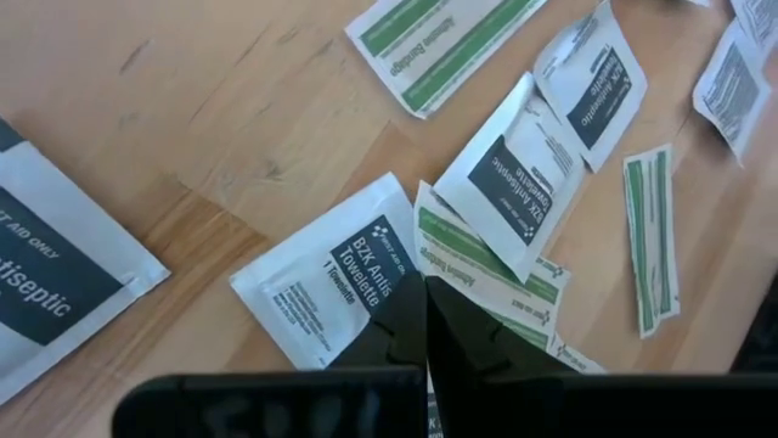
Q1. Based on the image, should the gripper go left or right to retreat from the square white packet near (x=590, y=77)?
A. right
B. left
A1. B

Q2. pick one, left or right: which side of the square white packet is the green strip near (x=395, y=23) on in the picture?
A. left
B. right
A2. A

